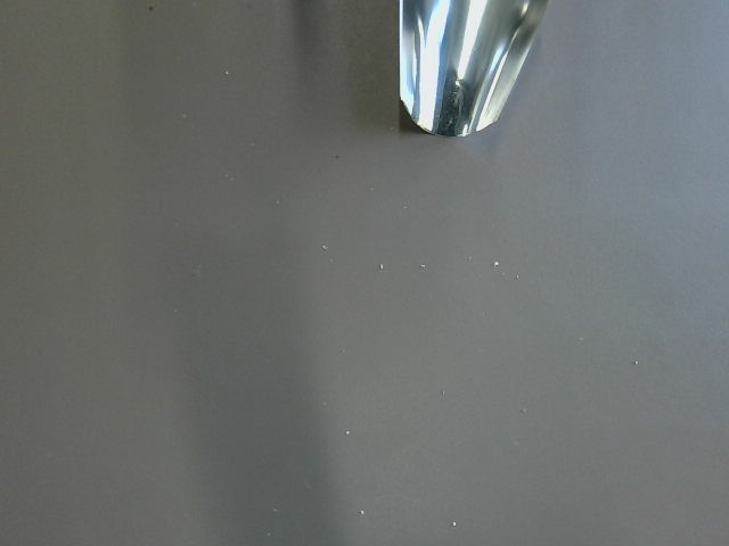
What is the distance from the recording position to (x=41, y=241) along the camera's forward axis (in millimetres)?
376

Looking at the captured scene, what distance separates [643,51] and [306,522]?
1.351 feet

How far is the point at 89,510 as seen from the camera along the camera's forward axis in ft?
1.250

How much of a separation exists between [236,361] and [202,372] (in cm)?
2.6

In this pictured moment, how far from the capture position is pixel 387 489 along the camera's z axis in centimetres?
37.9

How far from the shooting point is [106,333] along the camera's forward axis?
0.378 meters

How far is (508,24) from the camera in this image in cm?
34.4

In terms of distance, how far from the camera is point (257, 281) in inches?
14.79

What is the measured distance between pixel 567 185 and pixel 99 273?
1.111ft

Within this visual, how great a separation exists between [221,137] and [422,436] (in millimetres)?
257

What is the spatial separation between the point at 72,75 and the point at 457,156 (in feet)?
0.916

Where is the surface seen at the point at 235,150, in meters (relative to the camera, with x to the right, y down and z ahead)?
(-0.093, -0.086, 0.374)

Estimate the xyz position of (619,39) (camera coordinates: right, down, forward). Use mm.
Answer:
(178, -163, 369)

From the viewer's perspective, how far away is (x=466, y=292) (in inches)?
14.75

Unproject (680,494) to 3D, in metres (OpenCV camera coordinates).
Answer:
(0.226, 0.161, 0.377)

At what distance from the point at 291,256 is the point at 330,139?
8.8cm

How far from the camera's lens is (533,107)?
0.371 meters

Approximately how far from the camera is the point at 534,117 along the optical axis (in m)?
0.371
